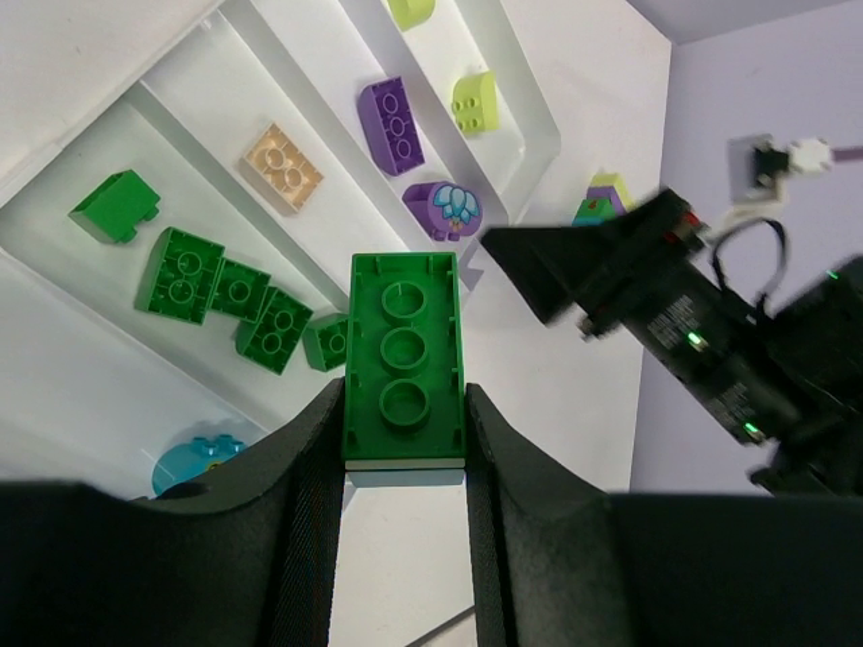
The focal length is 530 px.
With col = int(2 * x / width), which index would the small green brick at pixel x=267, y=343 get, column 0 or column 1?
column 0
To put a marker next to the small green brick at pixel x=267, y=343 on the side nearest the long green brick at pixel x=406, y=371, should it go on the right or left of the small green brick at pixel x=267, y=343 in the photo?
right
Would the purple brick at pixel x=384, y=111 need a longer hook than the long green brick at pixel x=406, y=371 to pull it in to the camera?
yes
